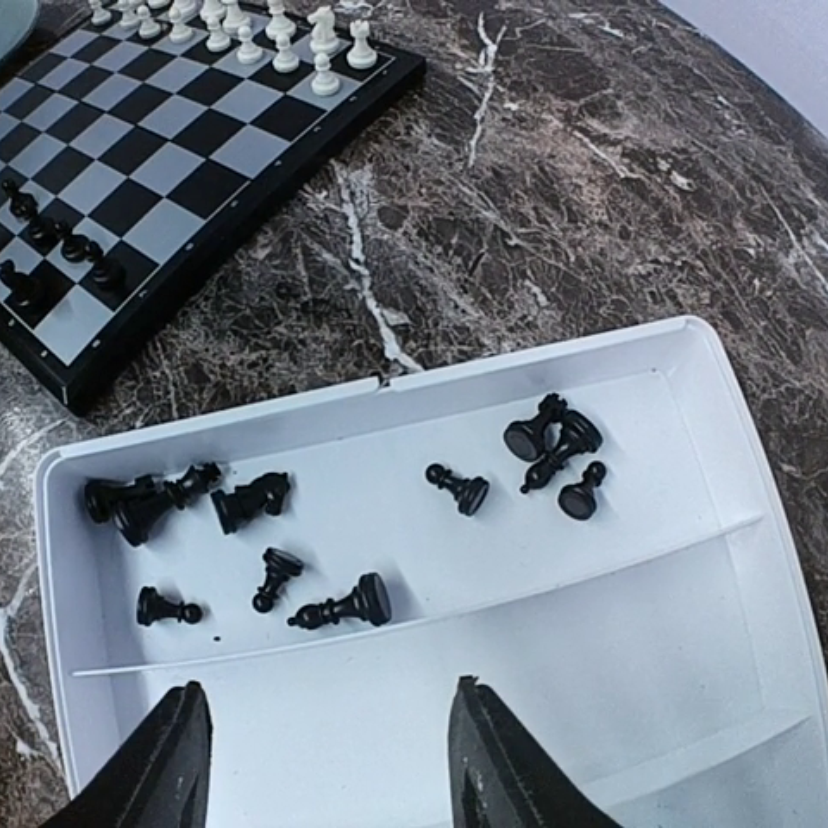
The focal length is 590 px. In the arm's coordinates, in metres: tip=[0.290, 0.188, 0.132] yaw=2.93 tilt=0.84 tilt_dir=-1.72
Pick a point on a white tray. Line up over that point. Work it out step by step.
White tray: pixel (644, 633)
Spot straight below the gripper: (353, 680)
Offset right in the image ~ 0.113 m
Offset up in the image ~ 0.009 m
Image right, in the arm's axes = (cos(yaw), sin(yaw)) = (cos(2.93), sin(2.93)) = (-0.978, 0.210)
Image up, in the arm's axes = (-sin(yaw), cos(yaw)) = (-0.210, -0.978)
Move = offset right * image right + offset up * image up = 0.113 * (-0.978, 0.210) + 0.009 * (-0.210, -0.978) = (-0.112, 0.015) m
New position = tip + move = (0.290, 0.188) + (-0.112, 0.015) = (0.178, 0.203) m
Distance to move = sqrt((-0.112)**2 + 0.015**2) = 0.113 m
Already lined up (within 0.02 m)? 0.113 >= 0.02, so no
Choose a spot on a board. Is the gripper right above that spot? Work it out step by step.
Board: pixel (161, 145)
Spot straight below the gripper: (353, 680)
Offset right in the image ~ -0.100 m
Offset up in the image ~ 0.266 m
Image right, in the arm's axes = (cos(yaw), sin(yaw)) = (cos(2.93), sin(2.93)) = (-0.978, 0.210)
Image up, in the arm's axes = (-sin(yaw), cos(yaw)) = (-0.210, -0.978)
Move = offset right * image right + offset up * image up = -0.100 * (-0.978, 0.210) + 0.266 * (-0.210, -0.978) = (0.042, -0.281) m
New position = tip + move = (0.290, 0.188) + (0.042, -0.281) = (0.332, -0.093) m
Distance to move = sqrt(0.042**2 + (-0.281)**2) = 0.284 m
Lined up (within 0.02 m)? 0.284 >= 0.02, so no
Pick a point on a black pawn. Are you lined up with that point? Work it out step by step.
Black pawn: pixel (471, 490)
Spot straight below the gripper: (353, 680)
Offset right in the image ~ 0.046 m
Offset up in the image ~ 0.068 m
Image right, in the arm's axes = (cos(yaw), sin(yaw)) = (cos(2.93), sin(2.93)) = (-0.978, 0.210)
Image up, in the arm's axes = (-sin(yaw), cos(yaw)) = (-0.210, -0.978)
Move = offset right * image right + offset up * image up = 0.046 * (-0.978, 0.210) + 0.068 * (-0.210, -0.978) = (-0.059, -0.057) m
New position = tip + move = (0.290, 0.188) + (-0.059, -0.057) = (0.231, 0.131) m
Distance to move = sqrt((-0.059)**2 + (-0.057)**2) = 0.082 m
Lined up (within 0.02 m)? 0.082 >= 0.02, so no
